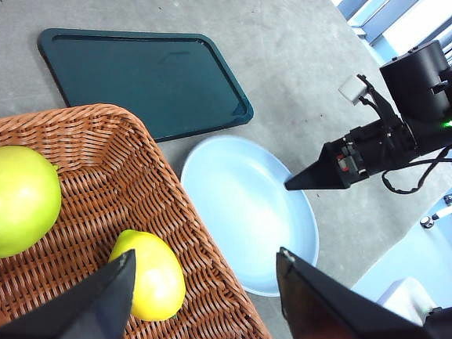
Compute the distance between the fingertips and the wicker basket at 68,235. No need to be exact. 220 millimetres
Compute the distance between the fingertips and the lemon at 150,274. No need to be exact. 157 millimetres
